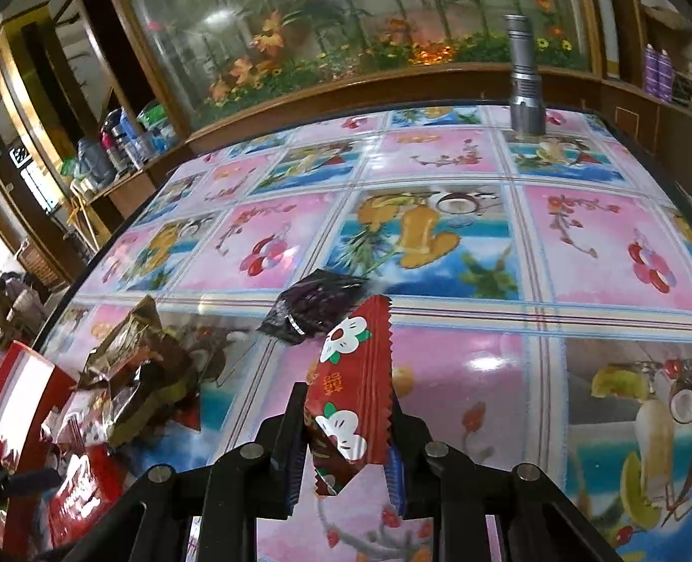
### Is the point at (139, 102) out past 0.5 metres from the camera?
Yep.

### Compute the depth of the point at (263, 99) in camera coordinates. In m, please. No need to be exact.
1.10

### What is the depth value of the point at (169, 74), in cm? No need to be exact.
104

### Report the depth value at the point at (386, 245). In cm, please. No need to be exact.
21

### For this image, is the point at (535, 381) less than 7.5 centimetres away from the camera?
Nope.

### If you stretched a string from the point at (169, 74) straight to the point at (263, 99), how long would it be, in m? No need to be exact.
0.54

